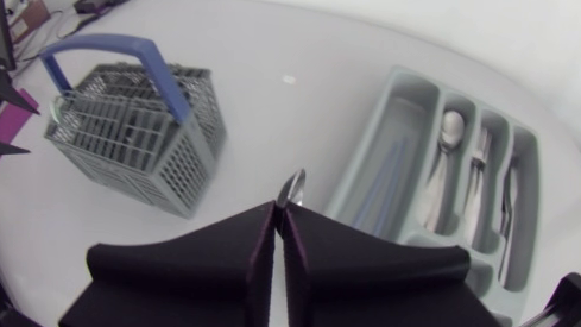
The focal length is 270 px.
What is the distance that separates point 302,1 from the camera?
595mm

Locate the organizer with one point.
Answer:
(390, 101)

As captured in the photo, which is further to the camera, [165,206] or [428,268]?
[165,206]

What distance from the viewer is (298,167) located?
1.184 feet

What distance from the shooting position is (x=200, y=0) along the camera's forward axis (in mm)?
663

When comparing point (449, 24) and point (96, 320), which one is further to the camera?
point (449, 24)

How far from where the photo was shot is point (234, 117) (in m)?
0.410

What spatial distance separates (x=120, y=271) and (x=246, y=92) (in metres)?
0.428

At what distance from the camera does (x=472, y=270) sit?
0.250 m

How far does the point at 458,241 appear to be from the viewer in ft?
0.810

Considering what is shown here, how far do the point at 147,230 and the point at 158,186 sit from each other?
0.110 metres

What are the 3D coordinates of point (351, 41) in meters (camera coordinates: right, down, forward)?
(0.129, -0.253, 0.513)

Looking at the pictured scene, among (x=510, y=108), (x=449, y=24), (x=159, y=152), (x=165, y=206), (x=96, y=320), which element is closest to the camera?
(x=96, y=320)

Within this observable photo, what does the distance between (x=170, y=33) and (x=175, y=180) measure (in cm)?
47.9

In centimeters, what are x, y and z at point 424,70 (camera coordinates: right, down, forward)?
(26.6, -17.6, 46.2)

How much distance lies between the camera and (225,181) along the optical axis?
0.352 meters

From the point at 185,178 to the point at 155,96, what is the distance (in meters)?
0.099

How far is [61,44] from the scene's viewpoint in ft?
0.638
